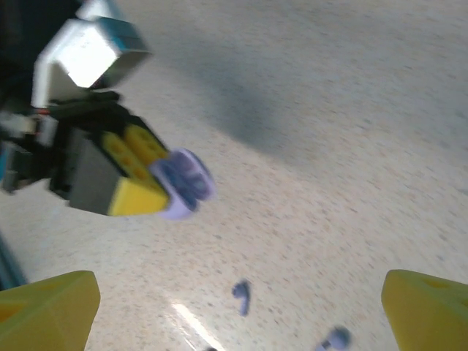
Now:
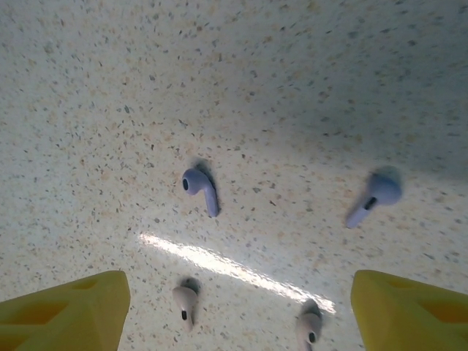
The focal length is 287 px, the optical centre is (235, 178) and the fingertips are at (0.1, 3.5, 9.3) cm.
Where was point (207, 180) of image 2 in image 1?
[245, 293]
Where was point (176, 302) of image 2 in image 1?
out of view
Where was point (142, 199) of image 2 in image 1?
[206, 288]
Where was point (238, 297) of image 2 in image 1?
out of view
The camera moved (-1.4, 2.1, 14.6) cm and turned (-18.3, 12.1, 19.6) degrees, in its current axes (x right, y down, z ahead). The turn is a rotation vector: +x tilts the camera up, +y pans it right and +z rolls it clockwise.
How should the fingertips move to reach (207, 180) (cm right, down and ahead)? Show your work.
Same point in image 1: (245, 293)
Lens distortion: small
Without the rotation = (245, 293) rotated by (18.3, -12.1, -19.6) degrees = (207, 198)
Disparity in y = 198 - 180 = 18 px
Pixels from centre = 198 - 178 = 20 px
Depth = (focal length * move down - pixels from centre * move ahead) / disparity = (287 * 2.1 - 20 * 14.6) / 18 = (602.7 - 292) / 18 = 310.7 / 18 = 17.3 cm
Right of the camera = (x - centre x) * depth / focal length = (207 - 235) * 17.3 / 287 = -1.7 cm
Down from the camera = (y - centre y) * depth / focal length = (180 - 178) * 17.3 / 287 = 0.1 cm
From the fingertips = (right, down, depth) - fingertips = (-1.7, 0.1, 17.3) - (0.1, 3.5, 9.3) = (-1.8, -3.4, 8.0) cm
Between the fingers? no
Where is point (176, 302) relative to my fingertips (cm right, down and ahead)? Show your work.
Same point in image 1: out of view, so can't triangulate
Depth ≈ 18.2 cm
Right of the camera = (x - centre x) * depth / focal length = (176 - 235) * 18.2 / 287 = -3.7 cm
Down from the camera = (y - centre y) * depth / focal length = (302 - 178) * 18.2 / 287 = 7.9 cm
From the fingertips = (right, down, depth) - fingertips = (-3.7, 7.9, 18.2) - (0.1, 3.5, 9.3) = (-3.8, 4.4, 8.9) cm
Between the fingers? no
